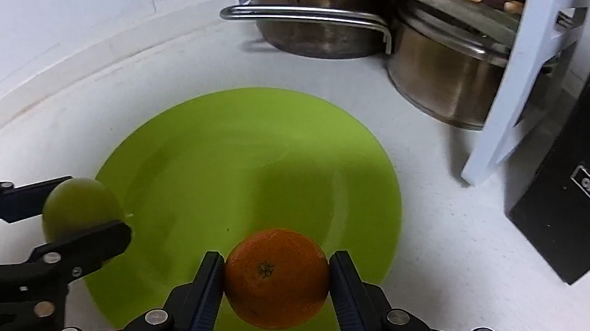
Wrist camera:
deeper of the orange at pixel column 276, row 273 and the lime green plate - The lime green plate.
